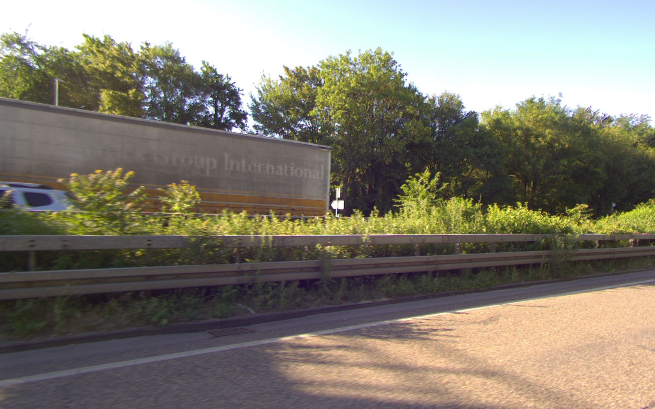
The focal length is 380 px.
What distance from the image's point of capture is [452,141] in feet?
128

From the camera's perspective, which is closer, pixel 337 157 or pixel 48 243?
pixel 48 243

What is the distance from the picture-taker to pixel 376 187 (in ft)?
128

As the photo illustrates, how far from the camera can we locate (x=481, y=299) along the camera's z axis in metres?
7.12

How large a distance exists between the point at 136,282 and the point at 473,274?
684 cm

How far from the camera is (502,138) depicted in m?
43.5

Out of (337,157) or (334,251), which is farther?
(337,157)

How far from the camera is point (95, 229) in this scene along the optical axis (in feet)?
18.2

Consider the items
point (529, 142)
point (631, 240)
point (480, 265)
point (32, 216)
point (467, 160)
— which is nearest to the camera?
point (32, 216)

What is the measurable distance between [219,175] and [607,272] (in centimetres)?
1276

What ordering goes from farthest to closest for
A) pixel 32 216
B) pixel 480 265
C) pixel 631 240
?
1. pixel 631 240
2. pixel 480 265
3. pixel 32 216

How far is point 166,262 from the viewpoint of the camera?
5666 millimetres

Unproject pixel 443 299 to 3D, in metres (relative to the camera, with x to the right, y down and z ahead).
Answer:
(2.18, 1.71, 7.11)

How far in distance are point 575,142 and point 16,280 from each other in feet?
164

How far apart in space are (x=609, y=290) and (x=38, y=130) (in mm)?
15126

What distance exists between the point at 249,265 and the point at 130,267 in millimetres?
1679

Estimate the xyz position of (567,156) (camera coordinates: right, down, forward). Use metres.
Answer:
(26.68, -5.08, 42.88)

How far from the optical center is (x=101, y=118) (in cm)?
1163

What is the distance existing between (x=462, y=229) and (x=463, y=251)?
78 cm

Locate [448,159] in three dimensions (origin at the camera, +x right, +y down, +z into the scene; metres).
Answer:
(12.01, -4.29, 38.16)

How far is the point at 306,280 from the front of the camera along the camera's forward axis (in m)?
7.02

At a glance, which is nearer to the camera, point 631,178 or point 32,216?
point 32,216

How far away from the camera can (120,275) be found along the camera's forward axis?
503cm
